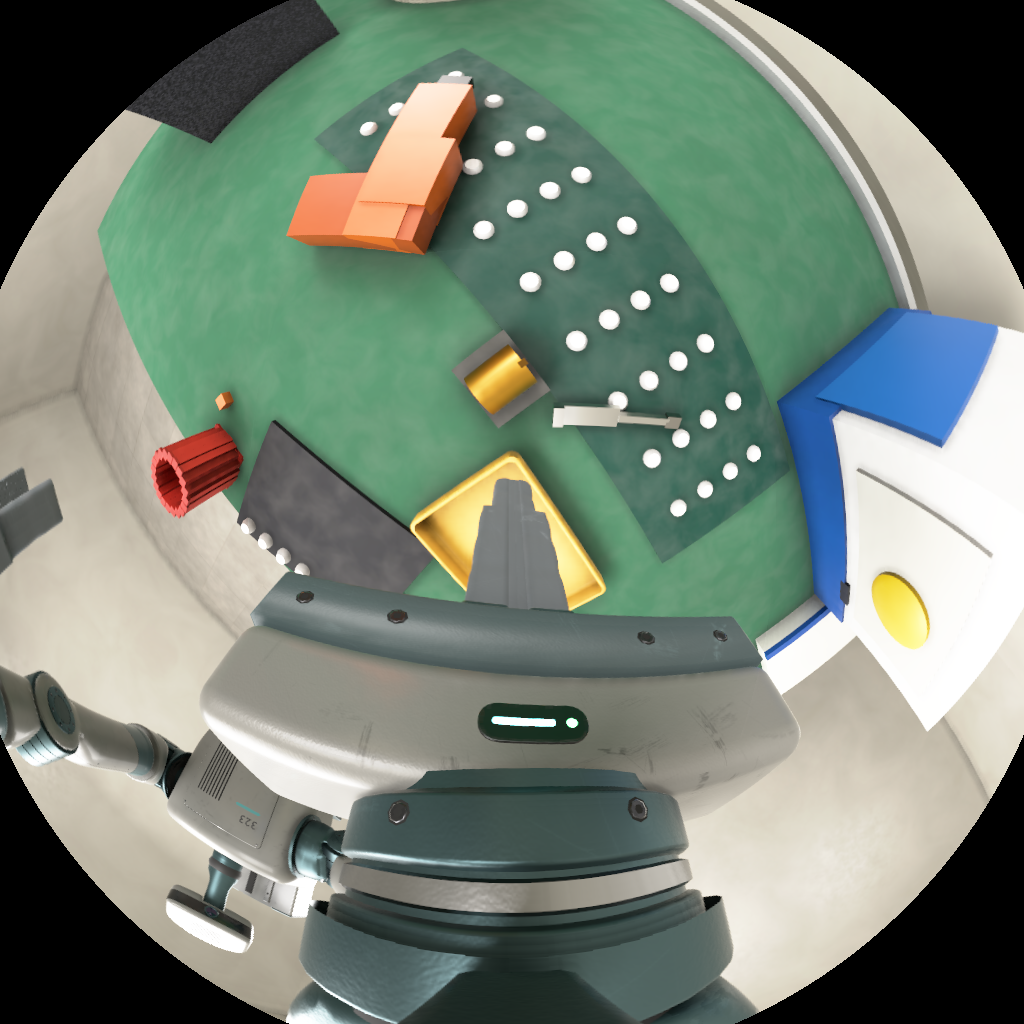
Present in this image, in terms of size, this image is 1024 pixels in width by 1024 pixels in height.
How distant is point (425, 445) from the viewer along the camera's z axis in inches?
13.38

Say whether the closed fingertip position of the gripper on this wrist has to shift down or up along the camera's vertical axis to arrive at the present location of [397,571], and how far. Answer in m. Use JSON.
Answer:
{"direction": "down", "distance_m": 0.083}

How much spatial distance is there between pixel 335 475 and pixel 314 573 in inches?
6.24

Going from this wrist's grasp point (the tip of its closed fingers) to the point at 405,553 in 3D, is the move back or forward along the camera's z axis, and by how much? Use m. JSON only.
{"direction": "forward", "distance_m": 0.179}

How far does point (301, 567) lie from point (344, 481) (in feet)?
0.501

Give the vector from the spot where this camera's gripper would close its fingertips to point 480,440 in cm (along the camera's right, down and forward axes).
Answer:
(-3.1, -6.4, 12.9)

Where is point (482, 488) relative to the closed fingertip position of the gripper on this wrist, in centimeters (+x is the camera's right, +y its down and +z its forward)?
(-3.1, -1.6, 14.7)

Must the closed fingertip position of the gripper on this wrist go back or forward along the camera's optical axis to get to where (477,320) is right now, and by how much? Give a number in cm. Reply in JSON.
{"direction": "forward", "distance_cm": 7.8}

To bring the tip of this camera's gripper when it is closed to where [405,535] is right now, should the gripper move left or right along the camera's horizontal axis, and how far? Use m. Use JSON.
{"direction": "left", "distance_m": 0.123}

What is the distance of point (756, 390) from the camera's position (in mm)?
296

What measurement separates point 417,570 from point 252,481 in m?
0.256

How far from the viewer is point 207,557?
1314 mm

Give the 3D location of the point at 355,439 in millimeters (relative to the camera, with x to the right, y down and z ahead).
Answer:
(-172, -80, 337)

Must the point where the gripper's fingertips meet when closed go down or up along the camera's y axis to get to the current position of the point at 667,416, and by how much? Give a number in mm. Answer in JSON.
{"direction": "up", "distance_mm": 87}

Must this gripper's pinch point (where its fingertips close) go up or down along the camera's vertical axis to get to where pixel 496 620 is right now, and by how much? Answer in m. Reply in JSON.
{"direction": "down", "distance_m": 0.034}

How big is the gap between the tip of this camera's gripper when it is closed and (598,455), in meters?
0.165

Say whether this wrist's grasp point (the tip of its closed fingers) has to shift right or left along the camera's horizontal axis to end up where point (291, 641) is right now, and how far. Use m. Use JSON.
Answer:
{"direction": "left", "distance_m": 0.044}

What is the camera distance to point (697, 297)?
0.853 feet

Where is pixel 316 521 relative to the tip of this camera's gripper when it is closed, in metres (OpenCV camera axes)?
(-0.243, 0.021, 0.164)

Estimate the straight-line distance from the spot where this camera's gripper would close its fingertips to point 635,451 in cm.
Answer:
19.0
